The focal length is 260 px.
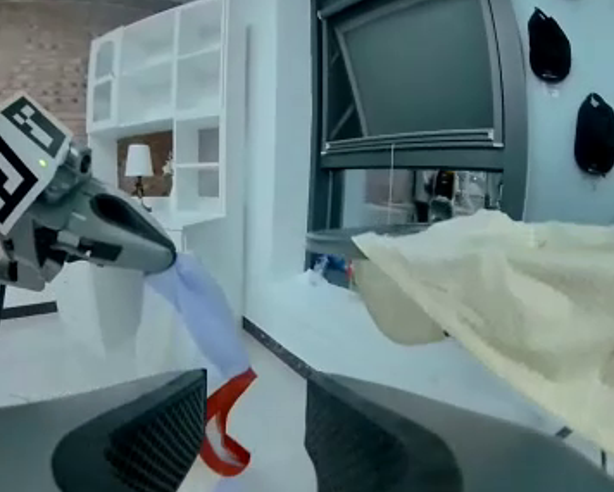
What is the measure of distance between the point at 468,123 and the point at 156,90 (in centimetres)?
166.5

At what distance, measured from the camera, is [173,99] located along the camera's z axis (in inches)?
42.66

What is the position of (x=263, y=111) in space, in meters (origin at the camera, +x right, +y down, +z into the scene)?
(-0.201, -0.669, 1.194)

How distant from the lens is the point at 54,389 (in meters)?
0.752

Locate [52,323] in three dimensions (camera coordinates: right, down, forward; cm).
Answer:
(-164.1, 53.3, 118.3)

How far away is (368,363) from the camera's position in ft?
3.011

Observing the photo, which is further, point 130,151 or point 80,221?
point 130,151

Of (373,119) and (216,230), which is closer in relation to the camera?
(216,230)

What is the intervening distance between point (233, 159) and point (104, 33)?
1531mm

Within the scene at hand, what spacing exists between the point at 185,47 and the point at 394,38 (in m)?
1.063

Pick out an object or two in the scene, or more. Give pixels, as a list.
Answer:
- garment [200, 332]

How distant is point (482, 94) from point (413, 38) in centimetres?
41.4

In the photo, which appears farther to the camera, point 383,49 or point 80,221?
point 383,49

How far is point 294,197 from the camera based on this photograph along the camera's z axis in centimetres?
131.6

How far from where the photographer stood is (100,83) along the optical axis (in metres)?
1.087

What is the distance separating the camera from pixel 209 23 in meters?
1.110

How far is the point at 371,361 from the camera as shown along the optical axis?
90.9cm

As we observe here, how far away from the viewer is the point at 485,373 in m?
0.734
